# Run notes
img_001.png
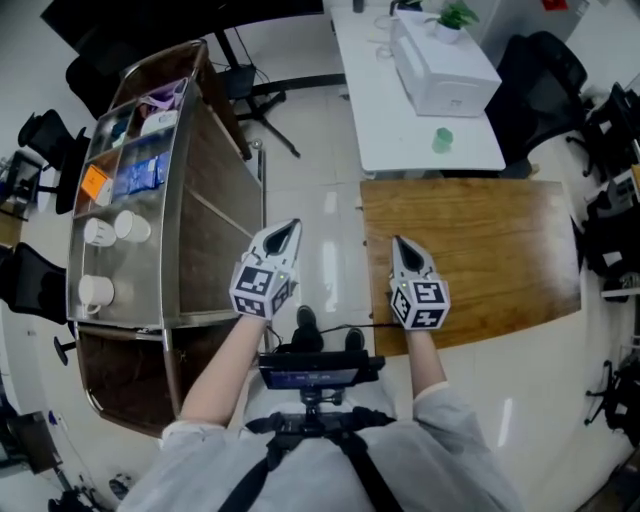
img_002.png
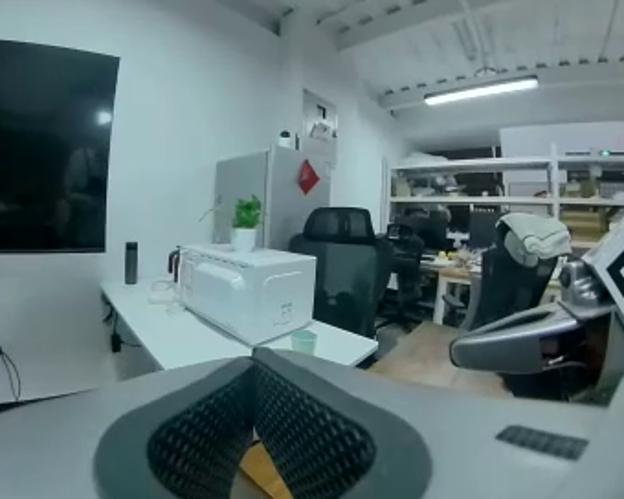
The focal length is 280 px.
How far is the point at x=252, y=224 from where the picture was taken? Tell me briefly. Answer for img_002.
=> 94 cm or so.
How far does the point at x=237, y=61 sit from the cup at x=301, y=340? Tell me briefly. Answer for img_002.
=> Approximately 191 cm.
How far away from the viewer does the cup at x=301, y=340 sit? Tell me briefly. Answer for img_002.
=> 69 cm.
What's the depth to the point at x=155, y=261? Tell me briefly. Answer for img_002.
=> Its depth is about 141 cm.
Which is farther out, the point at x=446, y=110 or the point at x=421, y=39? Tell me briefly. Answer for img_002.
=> Looks like the point at x=446, y=110.
